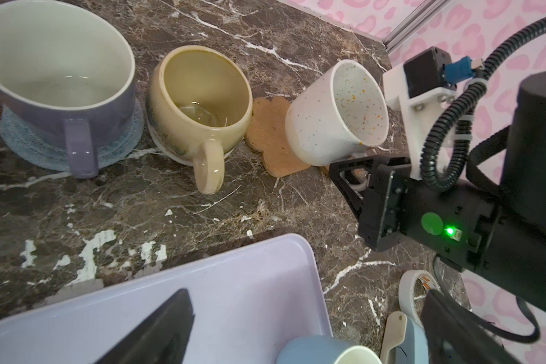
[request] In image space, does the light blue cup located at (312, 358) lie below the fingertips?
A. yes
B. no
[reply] A. yes
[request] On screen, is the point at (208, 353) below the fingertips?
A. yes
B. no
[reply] A. yes
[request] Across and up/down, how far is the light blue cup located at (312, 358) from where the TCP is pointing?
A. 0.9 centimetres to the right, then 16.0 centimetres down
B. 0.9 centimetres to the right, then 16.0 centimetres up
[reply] A. 0.9 centimetres to the right, then 16.0 centimetres down
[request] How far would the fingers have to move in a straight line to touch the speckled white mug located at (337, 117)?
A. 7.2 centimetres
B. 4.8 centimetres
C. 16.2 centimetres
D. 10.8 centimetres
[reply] C. 16.2 centimetres
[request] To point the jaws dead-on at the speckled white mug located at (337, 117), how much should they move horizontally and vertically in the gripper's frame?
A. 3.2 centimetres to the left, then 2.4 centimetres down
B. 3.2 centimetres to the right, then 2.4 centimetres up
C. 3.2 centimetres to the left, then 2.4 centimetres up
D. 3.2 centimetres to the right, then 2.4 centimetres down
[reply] B. 3.2 centimetres to the right, then 2.4 centimetres up
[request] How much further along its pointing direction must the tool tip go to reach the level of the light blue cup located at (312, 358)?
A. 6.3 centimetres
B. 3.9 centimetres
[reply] A. 6.3 centimetres
